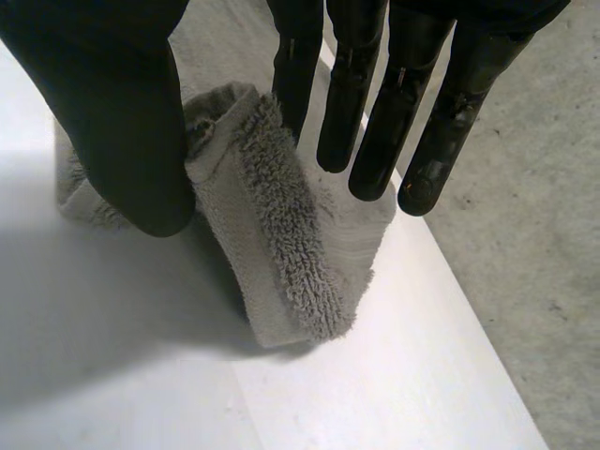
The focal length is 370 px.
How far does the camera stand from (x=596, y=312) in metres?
0.521

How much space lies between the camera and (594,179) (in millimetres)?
522

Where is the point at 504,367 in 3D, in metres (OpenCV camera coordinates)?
(0.331, 0.232, 0.582)

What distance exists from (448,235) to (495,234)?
2.81 inches

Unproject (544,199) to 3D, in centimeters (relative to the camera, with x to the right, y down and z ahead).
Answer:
(37.5, -3.4, 55.4)

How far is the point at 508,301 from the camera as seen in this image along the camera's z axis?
579 millimetres

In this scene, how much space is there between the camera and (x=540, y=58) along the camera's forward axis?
55.6 centimetres

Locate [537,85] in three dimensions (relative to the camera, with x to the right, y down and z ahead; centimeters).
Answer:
(36.8, -20.8, 55.8)

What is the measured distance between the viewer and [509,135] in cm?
57.8

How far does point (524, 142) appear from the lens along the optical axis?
1.862ft

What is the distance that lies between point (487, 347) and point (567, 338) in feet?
0.360

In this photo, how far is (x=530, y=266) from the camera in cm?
56.4

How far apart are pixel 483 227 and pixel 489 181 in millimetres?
75

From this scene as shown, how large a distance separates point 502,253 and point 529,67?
292mm

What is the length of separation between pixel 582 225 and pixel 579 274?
0.071m

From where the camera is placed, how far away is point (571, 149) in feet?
1.758

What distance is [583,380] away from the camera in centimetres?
52.9

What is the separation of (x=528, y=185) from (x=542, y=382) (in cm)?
30.2
